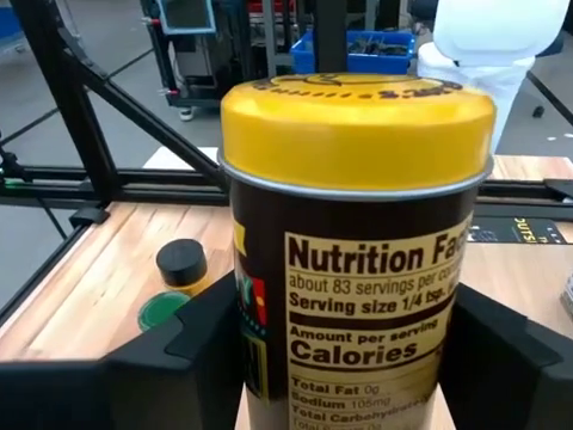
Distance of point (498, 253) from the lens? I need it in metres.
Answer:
0.288 metres
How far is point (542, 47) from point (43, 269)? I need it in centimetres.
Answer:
167.5 centimetres
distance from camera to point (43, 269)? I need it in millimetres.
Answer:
537 millimetres
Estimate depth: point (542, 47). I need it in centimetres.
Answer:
137.7 centimetres
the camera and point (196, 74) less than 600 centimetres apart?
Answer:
yep
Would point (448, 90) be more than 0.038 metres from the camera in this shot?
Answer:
yep
